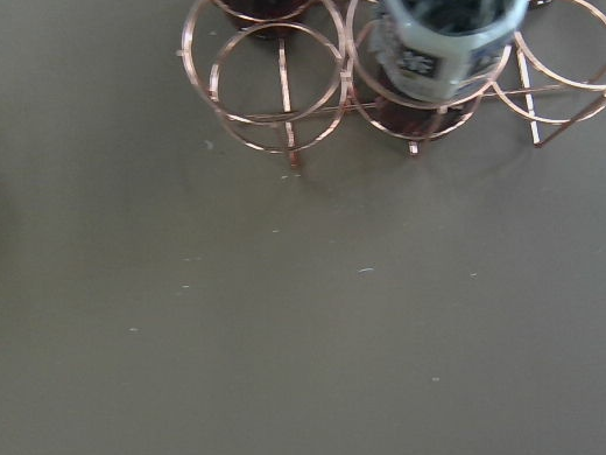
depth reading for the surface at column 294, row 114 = 392 mm
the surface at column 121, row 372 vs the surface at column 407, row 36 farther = the surface at column 121, row 372
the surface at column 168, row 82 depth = 428 mm
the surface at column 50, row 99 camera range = 436 mm
